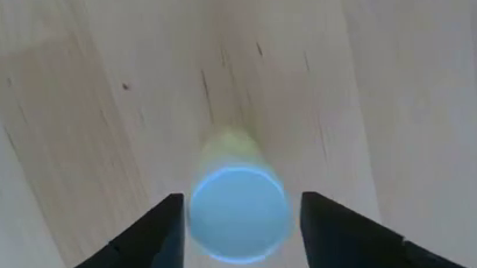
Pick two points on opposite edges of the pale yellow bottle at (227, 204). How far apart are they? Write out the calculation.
Real size: about 2.7 cm
Edge pixels: (190, 229), (273, 174)
Apparent size = sqrt((273 - 190)^2 + (229 - 174)^2) = 100 px
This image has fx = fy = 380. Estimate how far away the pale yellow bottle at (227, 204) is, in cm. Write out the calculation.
Distance from the camera = focal length * real size / apparent size = 380 * 2.7 / 100 = 10.3 cm
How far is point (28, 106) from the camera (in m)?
0.154
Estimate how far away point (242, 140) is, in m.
0.149
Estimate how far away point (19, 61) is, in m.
0.149
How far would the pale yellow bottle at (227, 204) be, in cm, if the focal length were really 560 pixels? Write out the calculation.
Distance from the camera = focal length * real size / apparent size = 560 * 2.7 / 100 = 15.1 cm
